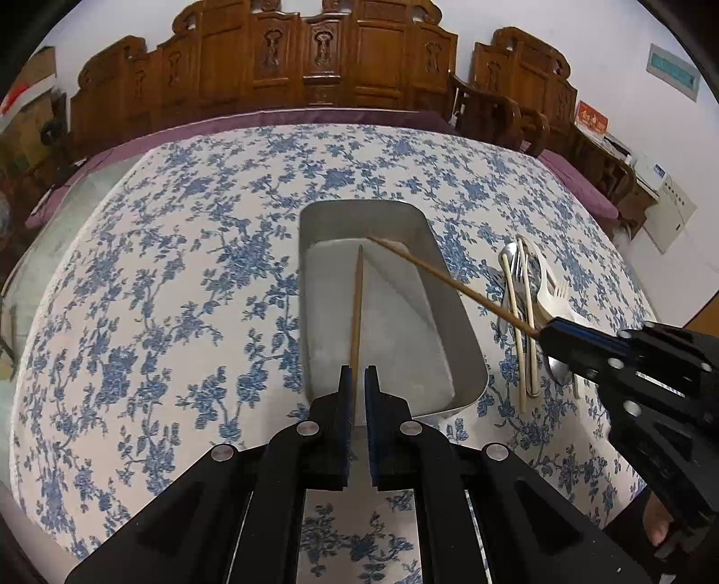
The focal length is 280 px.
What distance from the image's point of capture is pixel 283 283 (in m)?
0.263

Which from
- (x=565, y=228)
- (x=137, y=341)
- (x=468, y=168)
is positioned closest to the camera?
(x=137, y=341)

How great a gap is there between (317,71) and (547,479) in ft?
4.540

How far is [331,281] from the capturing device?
0.265 m

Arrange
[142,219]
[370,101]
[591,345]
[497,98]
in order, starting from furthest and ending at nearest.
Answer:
[370,101] → [497,98] → [142,219] → [591,345]

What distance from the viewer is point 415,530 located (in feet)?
0.486

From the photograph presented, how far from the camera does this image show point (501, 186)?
1.438 feet

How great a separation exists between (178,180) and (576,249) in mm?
702

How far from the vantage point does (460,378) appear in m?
0.209

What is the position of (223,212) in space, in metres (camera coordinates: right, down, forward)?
(-0.181, -0.124, 0.321)

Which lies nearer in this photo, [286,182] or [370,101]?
[286,182]

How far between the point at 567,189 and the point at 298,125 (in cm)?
68.6

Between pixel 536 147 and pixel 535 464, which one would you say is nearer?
pixel 535 464

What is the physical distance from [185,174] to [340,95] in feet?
2.954

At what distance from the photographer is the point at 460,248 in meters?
0.318

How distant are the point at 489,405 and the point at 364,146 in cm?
47.6

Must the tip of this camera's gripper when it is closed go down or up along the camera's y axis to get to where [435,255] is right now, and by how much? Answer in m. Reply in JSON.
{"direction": "up", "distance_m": 0.081}

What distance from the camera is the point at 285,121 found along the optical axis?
819 mm

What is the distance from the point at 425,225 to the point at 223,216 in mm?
252

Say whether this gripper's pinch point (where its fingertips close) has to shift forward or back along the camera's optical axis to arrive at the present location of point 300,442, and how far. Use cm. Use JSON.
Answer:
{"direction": "back", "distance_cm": 5.7}

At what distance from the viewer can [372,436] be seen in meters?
0.078

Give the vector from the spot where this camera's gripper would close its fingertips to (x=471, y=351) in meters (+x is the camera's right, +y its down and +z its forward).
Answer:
(0.084, -0.001, 0.061)

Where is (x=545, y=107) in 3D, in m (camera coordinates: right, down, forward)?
(1.000, -1.067, 0.933)

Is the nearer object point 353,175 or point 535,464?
point 535,464

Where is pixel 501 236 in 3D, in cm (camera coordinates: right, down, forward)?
(20.0, -9.8, 34.5)

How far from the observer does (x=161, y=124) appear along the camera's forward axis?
33.49 inches

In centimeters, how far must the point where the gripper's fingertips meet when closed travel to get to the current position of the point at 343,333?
10.6
